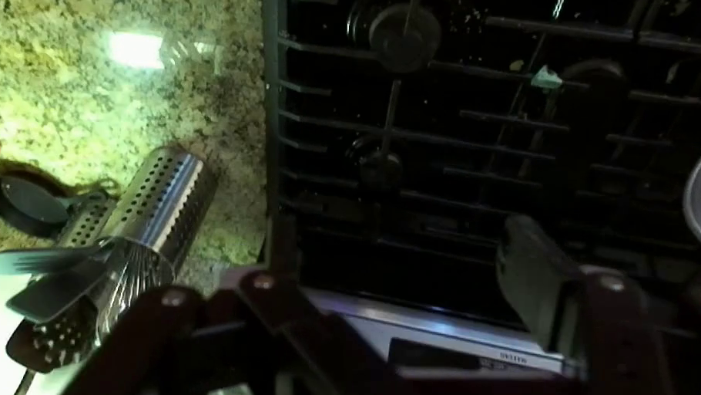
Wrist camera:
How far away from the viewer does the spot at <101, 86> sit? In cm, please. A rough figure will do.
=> Around 78 cm.
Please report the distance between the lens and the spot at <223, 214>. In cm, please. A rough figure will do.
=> It's roughly 94 cm from the lens.
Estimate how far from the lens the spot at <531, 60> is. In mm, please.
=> 630 mm.
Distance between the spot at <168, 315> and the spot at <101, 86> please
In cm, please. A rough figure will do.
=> 77 cm
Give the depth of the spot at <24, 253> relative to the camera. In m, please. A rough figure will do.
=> That's 0.66 m.
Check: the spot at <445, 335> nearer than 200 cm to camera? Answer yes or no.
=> Yes.
